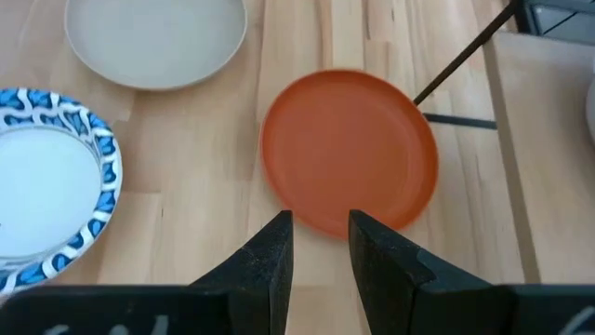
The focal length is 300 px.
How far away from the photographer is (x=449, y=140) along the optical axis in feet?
1.25

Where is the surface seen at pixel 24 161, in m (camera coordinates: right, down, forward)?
(-0.269, -0.008, 0.297)

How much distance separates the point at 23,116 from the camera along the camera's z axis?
29.2 centimetres

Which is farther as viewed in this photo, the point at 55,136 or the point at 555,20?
the point at 555,20

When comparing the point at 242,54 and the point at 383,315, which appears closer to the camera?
the point at 383,315

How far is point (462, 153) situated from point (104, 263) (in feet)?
1.37

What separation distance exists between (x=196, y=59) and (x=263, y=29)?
9.7 cm

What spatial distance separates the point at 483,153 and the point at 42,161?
50.1cm

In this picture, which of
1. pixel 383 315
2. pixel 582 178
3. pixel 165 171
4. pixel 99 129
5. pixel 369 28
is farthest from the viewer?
pixel 369 28

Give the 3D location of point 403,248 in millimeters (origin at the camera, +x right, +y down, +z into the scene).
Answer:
(27, 20, 75)

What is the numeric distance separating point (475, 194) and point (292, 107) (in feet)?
0.80

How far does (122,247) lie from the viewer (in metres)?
0.29

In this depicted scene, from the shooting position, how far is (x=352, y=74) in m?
0.36

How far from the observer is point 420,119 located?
35.3 cm

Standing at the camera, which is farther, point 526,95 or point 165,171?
point 165,171

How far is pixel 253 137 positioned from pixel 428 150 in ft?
0.66

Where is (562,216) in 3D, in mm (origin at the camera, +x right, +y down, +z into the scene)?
(180, 31, 202)

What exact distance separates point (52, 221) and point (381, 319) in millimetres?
327

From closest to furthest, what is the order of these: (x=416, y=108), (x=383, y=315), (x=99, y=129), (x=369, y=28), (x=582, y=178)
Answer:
(x=383, y=315) → (x=582, y=178) → (x=99, y=129) → (x=416, y=108) → (x=369, y=28)

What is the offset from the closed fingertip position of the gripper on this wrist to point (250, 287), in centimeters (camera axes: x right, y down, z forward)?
(-1.9, 0.4, -5.2)

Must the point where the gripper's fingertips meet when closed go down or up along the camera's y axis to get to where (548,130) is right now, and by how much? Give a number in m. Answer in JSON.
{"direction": "up", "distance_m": 0.047}

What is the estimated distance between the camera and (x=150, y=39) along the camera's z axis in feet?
1.20

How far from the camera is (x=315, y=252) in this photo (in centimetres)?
31.6

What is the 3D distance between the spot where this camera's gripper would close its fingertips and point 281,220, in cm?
2.0

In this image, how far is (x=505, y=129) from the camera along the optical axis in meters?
0.22

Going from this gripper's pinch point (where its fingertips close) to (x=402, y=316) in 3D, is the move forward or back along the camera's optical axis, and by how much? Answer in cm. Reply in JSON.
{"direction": "back", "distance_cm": 4.3}

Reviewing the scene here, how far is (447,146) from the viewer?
379mm
